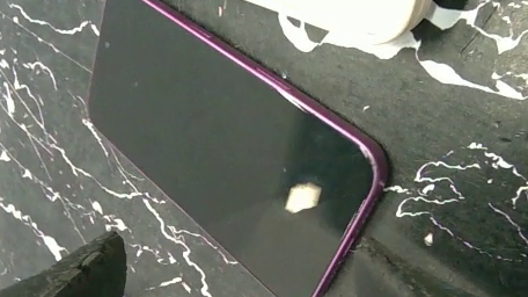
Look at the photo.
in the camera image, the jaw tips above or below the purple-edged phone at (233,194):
below
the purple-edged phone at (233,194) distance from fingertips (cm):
5
